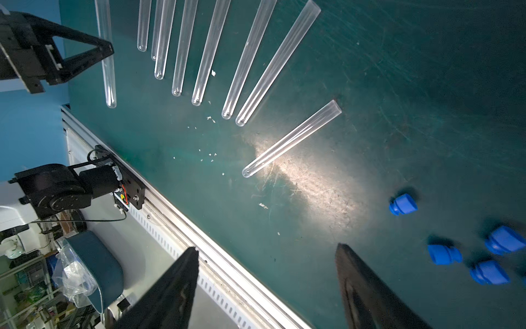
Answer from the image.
Could you tell me how far to the left or right the blue stopper at (402, 206) is from the fingers, in cm? No need to be exact. Say it as you would aloud.

Thirteen centimetres right.

How far in the gripper's pointing direction does the blue stopper at (402, 206) lie beyond the fingertips, in cm? No need to be exact. Say it as you would aloud.

Eight centimetres.

